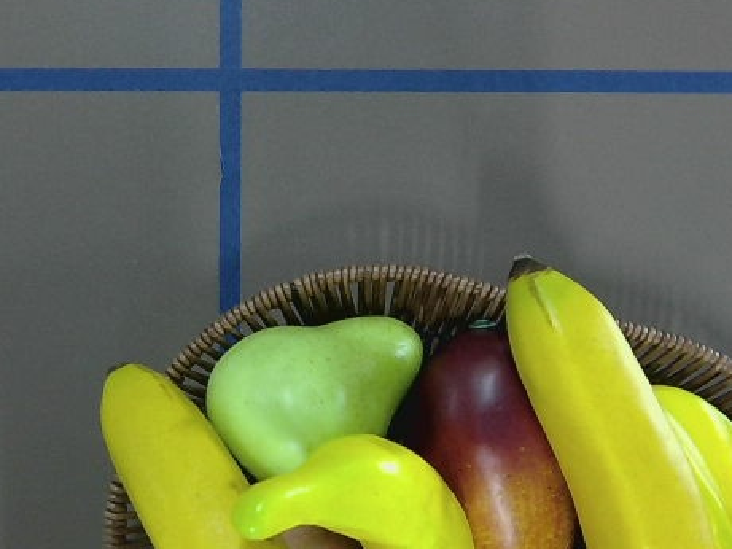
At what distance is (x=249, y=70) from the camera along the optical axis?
1.108ft

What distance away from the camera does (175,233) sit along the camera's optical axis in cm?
33.6

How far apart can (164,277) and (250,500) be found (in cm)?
14.5

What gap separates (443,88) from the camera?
345 mm

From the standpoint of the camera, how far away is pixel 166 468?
0.808ft

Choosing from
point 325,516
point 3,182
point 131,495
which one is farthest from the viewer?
point 3,182

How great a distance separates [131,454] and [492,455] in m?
0.132

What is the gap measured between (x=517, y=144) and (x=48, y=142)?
217 mm

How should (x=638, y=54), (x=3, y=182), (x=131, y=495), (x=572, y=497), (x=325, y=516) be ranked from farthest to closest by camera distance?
(x=638, y=54), (x=3, y=182), (x=572, y=497), (x=131, y=495), (x=325, y=516)

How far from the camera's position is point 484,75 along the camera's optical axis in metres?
0.346

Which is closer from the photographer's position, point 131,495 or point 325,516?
point 325,516

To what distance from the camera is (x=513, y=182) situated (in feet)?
1.142

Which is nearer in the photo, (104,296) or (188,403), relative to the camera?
(188,403)

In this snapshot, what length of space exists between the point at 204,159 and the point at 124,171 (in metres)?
0.037

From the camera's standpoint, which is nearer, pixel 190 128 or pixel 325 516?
pixel 325 516

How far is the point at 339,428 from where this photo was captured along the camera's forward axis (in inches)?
10.49

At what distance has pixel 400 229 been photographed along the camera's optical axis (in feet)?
1.130

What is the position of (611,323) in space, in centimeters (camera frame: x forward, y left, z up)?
(26.1, -8.5, -1.7)

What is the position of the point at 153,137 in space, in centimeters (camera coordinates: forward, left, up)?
(33.5, 9.8, 6.3)

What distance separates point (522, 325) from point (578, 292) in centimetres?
2.2

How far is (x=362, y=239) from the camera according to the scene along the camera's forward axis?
0.343 metres

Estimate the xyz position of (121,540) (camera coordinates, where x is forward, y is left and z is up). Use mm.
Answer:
(297, 101, -111)

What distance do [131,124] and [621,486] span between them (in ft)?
0.830
